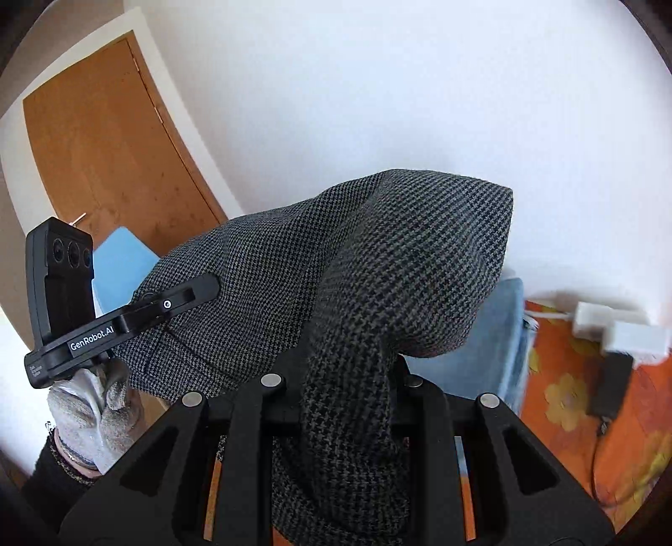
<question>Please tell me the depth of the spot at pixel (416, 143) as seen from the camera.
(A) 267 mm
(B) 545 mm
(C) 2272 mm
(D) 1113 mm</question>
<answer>(A) 267 mm</answer>
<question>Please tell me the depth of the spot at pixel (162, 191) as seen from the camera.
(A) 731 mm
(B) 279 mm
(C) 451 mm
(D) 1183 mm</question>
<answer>(D) 1183 mm</answer>
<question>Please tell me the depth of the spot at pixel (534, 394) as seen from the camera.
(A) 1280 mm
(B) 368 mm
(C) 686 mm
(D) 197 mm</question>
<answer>(D) 197 mm</answer>
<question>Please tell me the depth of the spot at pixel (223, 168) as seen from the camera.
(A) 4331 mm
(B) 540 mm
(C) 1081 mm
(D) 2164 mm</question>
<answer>(C) 1081 mm</answer>
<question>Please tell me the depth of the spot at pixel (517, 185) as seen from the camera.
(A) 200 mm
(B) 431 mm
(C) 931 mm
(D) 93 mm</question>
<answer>(A) 200 mm</answer>
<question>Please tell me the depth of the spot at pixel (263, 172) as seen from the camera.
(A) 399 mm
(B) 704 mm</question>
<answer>(B) 704 mm</answer>
